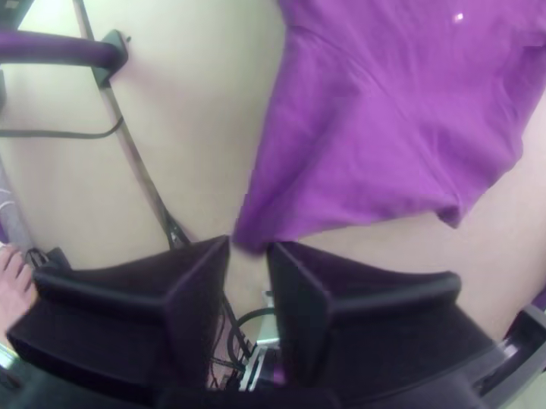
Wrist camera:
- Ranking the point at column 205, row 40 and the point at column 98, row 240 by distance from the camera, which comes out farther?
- the point at column 98, row 240
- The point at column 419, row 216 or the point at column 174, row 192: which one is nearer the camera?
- the point at column 419, row 216
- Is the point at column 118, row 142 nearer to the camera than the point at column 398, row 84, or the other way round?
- the point at column 398, row 84
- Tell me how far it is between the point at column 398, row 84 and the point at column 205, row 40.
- 0.166 m
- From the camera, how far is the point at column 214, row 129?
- 0.212 m
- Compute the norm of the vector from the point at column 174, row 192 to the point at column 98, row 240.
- 0.162 m
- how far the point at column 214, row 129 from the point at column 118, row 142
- 0.115 m
